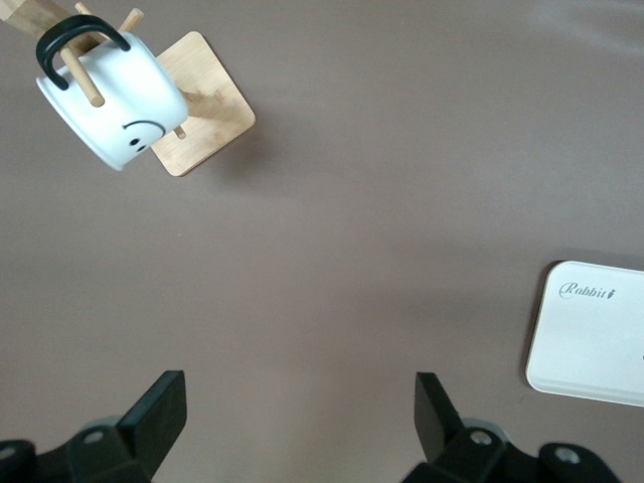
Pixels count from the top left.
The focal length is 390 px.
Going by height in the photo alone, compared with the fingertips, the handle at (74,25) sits higher.
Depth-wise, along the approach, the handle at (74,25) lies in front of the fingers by 5.5 inches.
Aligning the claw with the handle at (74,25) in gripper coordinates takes 6.9 inches left and 8.4 inches up.
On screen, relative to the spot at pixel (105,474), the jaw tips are higher.
